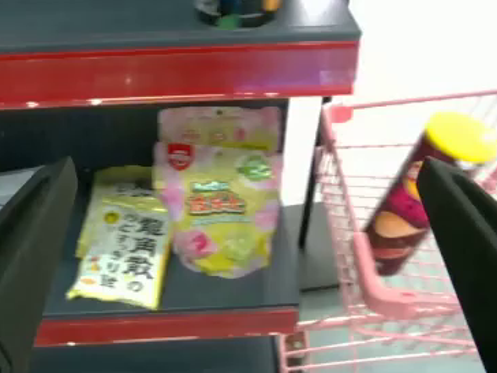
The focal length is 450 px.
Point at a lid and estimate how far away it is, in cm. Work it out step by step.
Pixel: (462, 135)
Opposite edges: (432, 118), (493, 156)
Size in the image = √((493 - 432)² + (156 - 118)²) = 72 px
Physical size ≈ 6.5 cm
Distance from the camera = focal length × physical size / size in the image = 450 × 6.5 / 72 = 40.6 cm
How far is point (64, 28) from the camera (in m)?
0.35
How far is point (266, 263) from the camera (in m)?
0.69
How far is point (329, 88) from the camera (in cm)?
34.5
